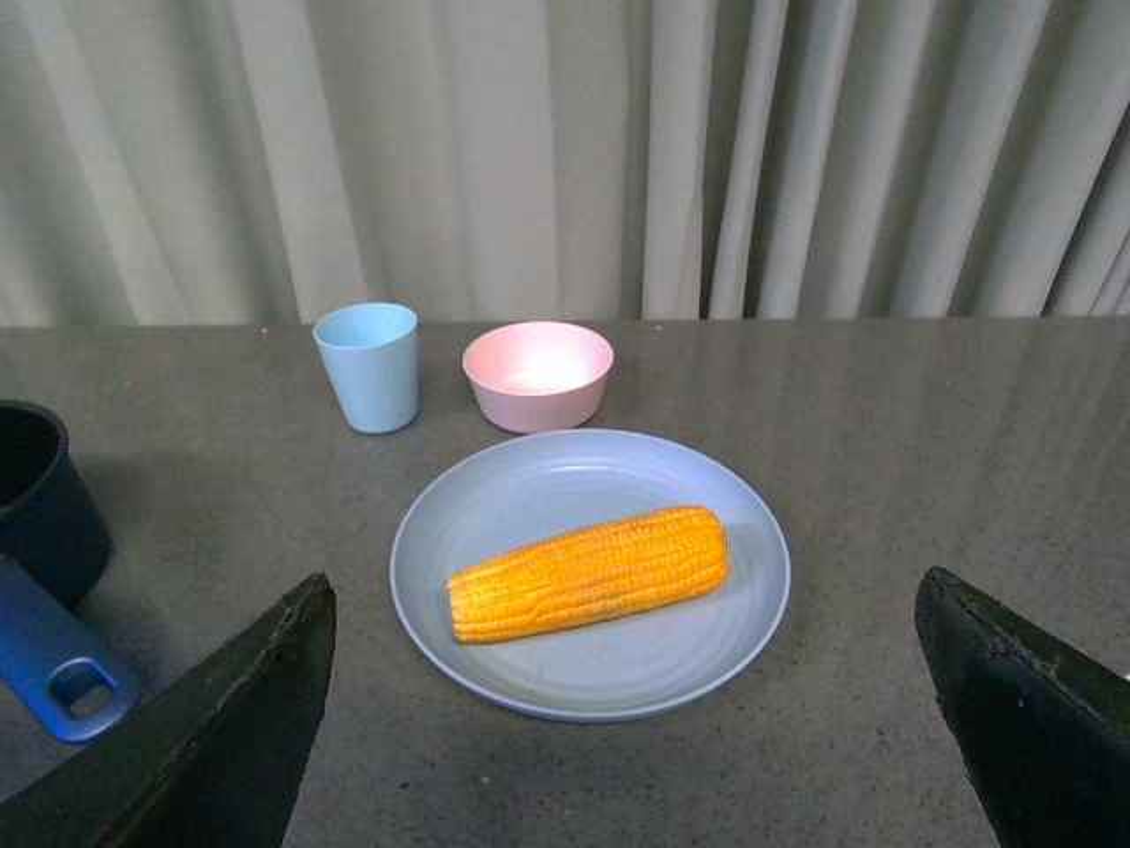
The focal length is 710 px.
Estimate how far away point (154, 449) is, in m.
0.540
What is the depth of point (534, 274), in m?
0.693
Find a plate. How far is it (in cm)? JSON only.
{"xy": [523, 490], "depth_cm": 47.6}
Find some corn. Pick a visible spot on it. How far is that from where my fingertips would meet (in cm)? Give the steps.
Where the fingertips would meet: pixel (620, 590), depth ≈ 10.0 cm
Corn: pixel (648, 560), depth ≈ 37.0 cm
Forward = object depth - fingertip depth = 37.0 - 10.0 = 27.0 cm
Right of the fingertips ≈ 3.6 cm
Down from the fingertips ≈ 4.5 cm
Total distance = √(forward² + right² + down²) = √(27.0² + 3.6² + 4.5²) = 27.6 cm
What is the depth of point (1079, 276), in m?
0.693
